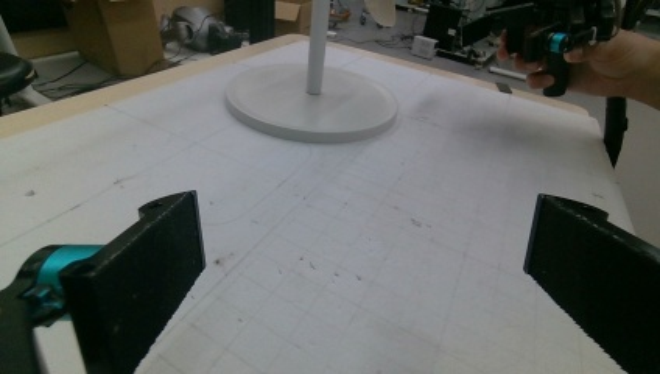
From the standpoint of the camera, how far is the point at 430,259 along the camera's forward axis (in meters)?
0.232

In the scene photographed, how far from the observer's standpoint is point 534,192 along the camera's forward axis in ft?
1.041

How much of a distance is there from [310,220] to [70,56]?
2645 millimetres

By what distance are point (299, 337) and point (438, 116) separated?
1.171 feet

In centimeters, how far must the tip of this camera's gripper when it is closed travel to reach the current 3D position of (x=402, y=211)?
16.9

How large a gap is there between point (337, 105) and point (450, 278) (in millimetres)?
245

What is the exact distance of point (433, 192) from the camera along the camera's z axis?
300 millimetres

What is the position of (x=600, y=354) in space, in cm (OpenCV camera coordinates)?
(15.2, 9.4, 18.7)

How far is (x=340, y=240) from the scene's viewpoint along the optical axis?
0.237 m

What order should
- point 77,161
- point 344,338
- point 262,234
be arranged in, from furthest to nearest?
point 77,161
point 262,234
point 344,338

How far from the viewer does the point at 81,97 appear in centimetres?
37.7

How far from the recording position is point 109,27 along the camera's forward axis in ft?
5.904

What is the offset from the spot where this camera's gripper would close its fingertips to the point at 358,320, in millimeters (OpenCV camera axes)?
(6, 68, 74)

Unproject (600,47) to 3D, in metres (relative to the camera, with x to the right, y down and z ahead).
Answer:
(0.267, -0.136, 0.329)

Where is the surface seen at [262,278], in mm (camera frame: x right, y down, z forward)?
(-40, 55, 202)

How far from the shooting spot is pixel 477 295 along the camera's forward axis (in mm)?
211

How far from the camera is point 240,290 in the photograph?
0.634ft

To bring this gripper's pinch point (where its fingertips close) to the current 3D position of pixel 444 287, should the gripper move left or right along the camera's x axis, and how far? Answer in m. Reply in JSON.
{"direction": "right", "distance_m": 0.063}

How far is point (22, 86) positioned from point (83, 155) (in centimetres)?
89.9

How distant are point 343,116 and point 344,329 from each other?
25.0 cm

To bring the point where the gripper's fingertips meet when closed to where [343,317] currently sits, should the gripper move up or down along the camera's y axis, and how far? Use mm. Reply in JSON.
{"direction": "down", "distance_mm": 66}

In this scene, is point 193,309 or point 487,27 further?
point 487,27

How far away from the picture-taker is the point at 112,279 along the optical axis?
0.183 feet

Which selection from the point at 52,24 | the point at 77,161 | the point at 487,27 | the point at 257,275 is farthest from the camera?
the point at 52,24

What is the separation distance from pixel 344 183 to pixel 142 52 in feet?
7.179

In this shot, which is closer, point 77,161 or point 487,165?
point 77,161
